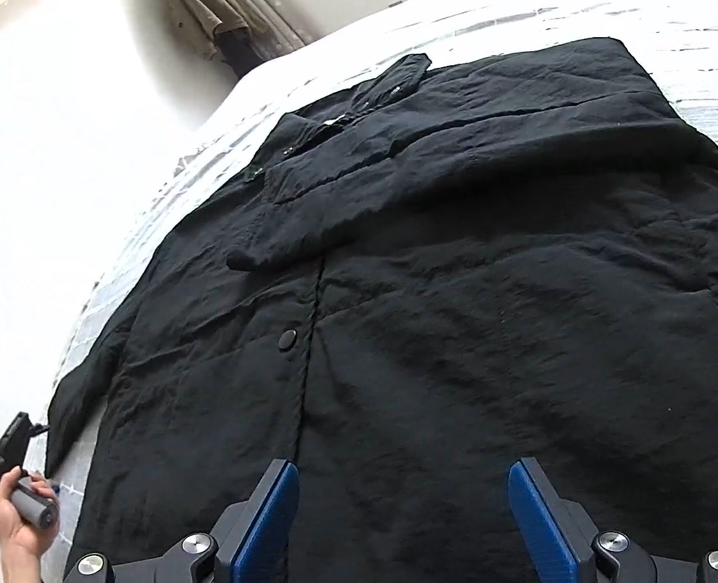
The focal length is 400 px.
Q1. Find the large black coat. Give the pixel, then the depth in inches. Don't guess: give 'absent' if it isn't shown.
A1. <500, 322>, 6.9 inches

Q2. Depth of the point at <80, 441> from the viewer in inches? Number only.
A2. 16.3

